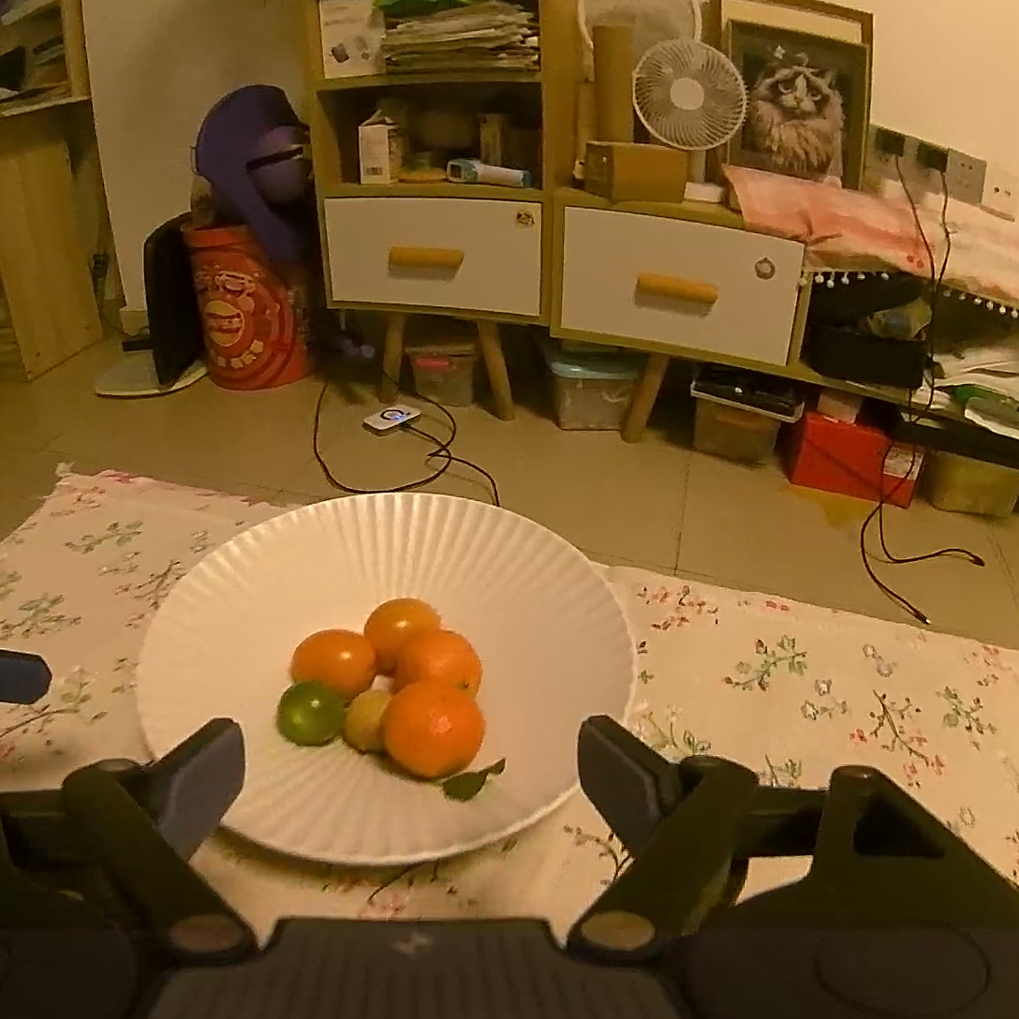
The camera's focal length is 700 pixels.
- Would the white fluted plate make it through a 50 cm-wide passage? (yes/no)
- yes
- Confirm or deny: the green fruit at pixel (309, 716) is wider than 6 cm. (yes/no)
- no
